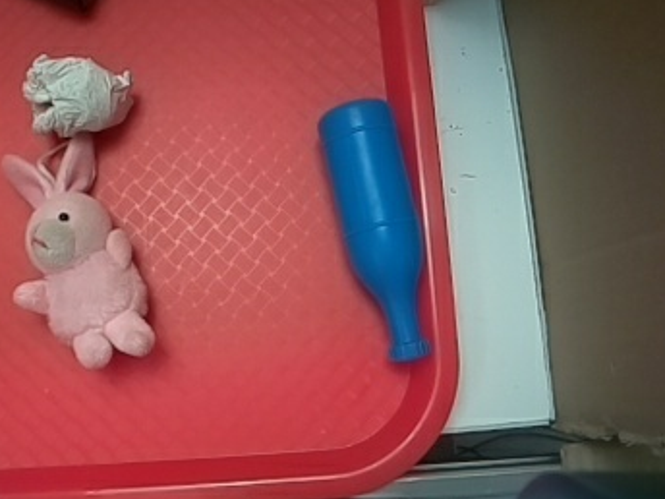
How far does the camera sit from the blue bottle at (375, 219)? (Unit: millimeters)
Roughly 264 mm
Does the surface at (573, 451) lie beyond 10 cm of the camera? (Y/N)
Y
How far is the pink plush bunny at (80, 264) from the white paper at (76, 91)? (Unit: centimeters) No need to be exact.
Roughly 7 cm
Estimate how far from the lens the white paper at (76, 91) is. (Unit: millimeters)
Roughly 254 mm
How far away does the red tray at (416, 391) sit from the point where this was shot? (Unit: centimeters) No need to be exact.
Roughly 27 cm
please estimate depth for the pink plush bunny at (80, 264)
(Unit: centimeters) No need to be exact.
Roughly 24 cm
